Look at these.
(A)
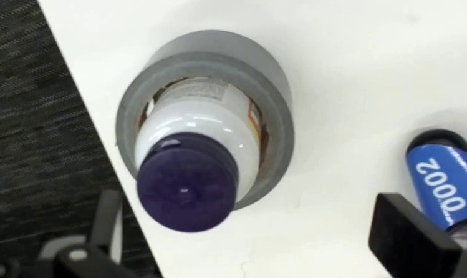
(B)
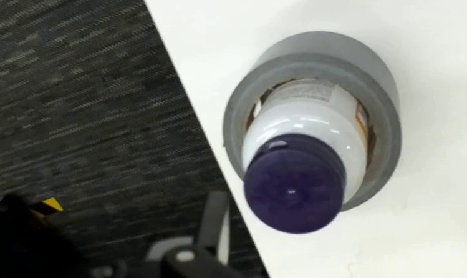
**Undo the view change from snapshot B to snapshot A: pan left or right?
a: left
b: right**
a

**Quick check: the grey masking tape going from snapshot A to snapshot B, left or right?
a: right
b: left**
a

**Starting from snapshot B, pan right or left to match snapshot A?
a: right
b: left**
a

